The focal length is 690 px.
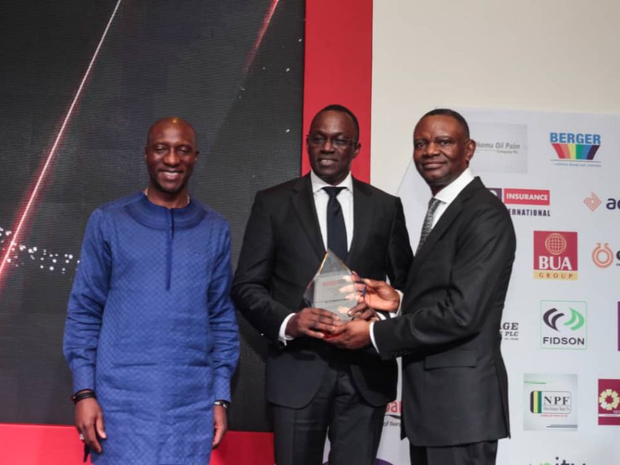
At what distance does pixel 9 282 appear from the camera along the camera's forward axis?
3.76 metres

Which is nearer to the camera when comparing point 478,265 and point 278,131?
point 478,265

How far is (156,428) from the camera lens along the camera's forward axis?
2390mm

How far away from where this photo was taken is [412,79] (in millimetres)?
4045

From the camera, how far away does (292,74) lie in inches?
155

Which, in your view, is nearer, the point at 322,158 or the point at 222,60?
the point at 322,158

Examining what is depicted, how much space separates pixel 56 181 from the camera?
12.5 feet

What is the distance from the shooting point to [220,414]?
2592 millimetres

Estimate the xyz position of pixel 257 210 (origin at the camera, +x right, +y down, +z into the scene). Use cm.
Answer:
(-21, -9, 285)

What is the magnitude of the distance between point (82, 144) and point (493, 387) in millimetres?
2603

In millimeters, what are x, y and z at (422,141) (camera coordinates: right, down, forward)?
(427, -346, 2632)

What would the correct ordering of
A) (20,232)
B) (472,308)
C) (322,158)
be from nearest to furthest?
(472,308)
(322,158)
(20,232)

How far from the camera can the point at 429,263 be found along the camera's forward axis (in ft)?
8.12

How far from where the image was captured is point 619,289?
4.00m

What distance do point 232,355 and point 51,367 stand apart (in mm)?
1519

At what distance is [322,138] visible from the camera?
9.16 feet

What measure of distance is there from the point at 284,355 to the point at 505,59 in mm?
2435

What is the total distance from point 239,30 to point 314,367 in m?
2.17

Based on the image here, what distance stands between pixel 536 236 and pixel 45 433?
114 inches

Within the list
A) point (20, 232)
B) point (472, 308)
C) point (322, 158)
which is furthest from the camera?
point (20, 232)

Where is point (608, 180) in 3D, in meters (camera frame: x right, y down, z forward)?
(1.76, -0.30, 4.06)

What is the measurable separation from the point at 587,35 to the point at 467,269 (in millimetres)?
2531

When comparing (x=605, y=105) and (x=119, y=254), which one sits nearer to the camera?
(x=119, y=254)
